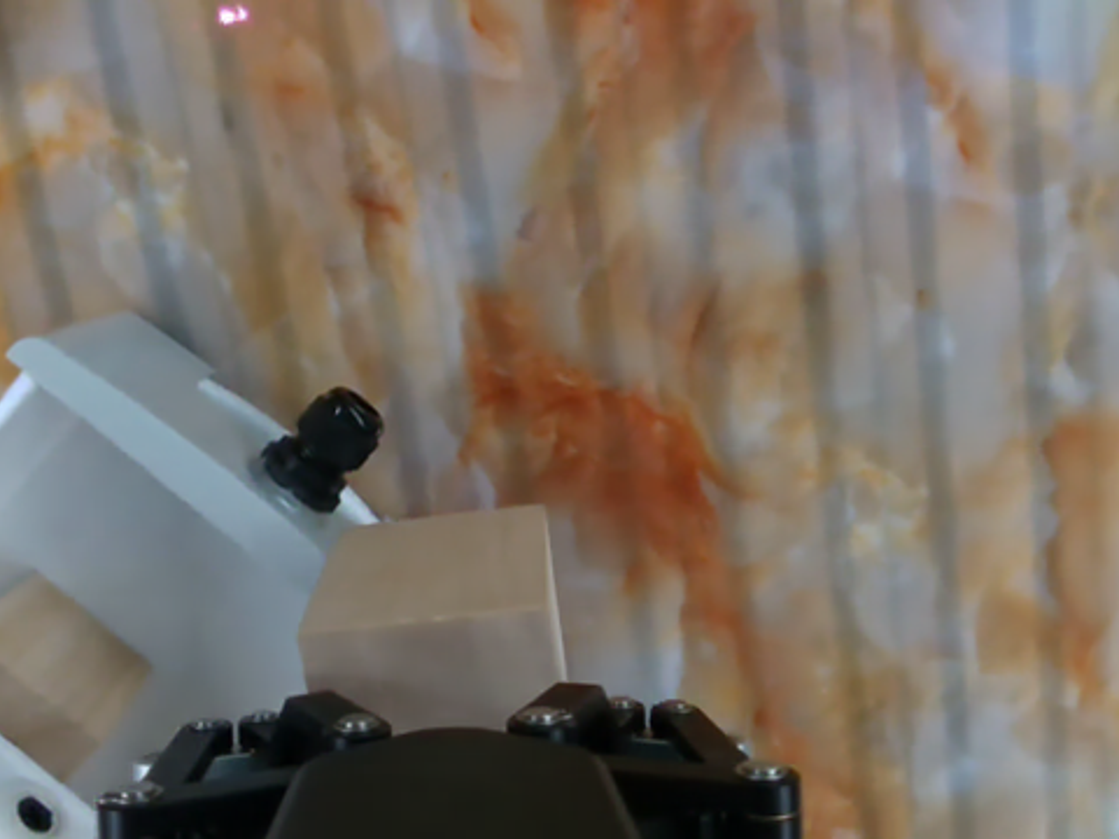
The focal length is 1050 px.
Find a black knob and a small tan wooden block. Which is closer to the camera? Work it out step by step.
Black knob: at (311, 457), depth ≈ 32.9 cm
Small tan wooden block: at (40, 672), depth ≈ 36.8 cm
Compare the depths: 32.9 < 36.8
Closer to the camera: black knob
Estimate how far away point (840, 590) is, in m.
0.420
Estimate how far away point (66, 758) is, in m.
0.360
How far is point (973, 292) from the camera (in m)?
0.395
